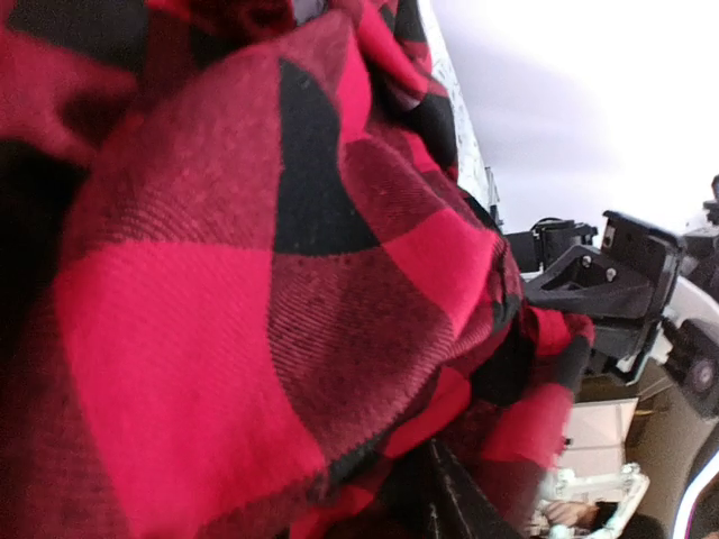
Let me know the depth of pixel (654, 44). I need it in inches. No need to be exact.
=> about 17 in
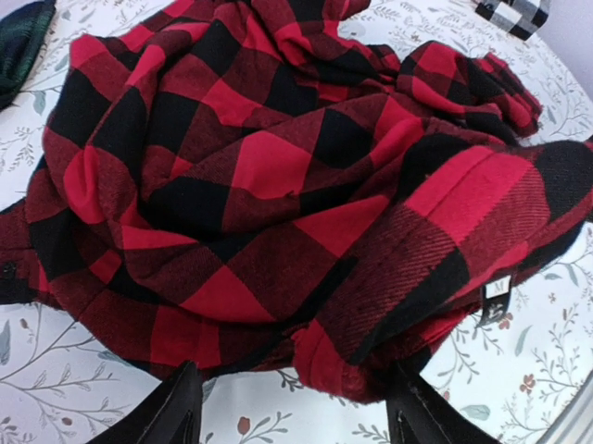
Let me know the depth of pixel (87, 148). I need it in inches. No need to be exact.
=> about 5 in
